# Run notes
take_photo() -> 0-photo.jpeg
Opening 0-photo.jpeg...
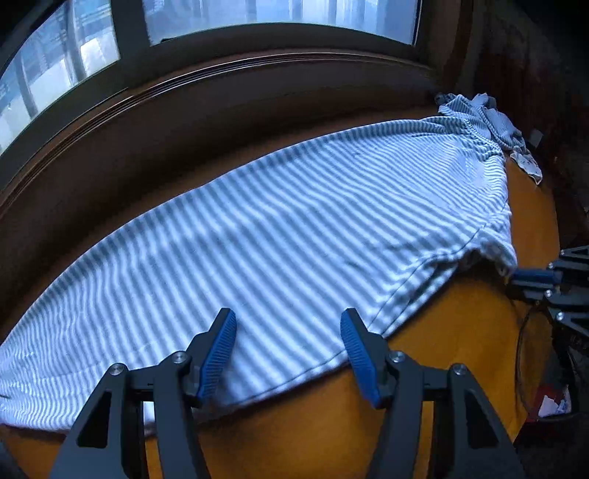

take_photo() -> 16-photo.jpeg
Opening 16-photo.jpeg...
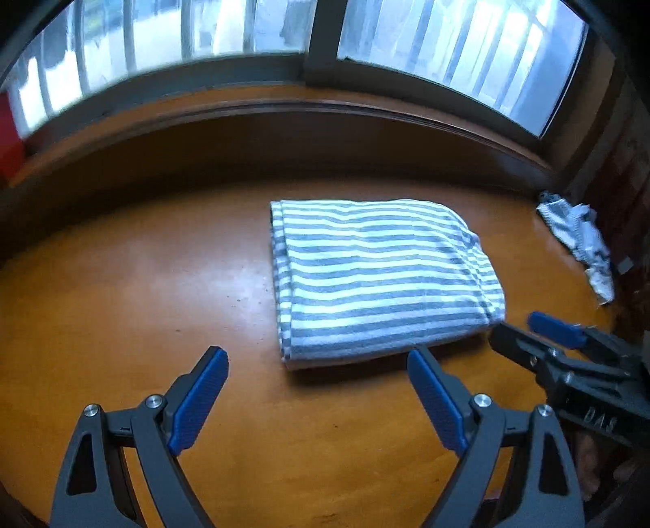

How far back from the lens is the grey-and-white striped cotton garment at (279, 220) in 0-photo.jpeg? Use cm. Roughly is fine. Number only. 16
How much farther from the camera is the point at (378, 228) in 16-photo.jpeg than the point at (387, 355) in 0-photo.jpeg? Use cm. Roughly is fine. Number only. 17
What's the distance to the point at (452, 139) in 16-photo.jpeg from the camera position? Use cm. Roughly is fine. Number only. 37
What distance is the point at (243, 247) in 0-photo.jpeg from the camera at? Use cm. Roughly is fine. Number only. 15
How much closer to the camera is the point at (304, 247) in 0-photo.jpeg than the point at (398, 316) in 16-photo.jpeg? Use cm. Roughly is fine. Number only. 5
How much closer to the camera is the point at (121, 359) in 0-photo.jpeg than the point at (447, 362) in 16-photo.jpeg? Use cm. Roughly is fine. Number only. 15
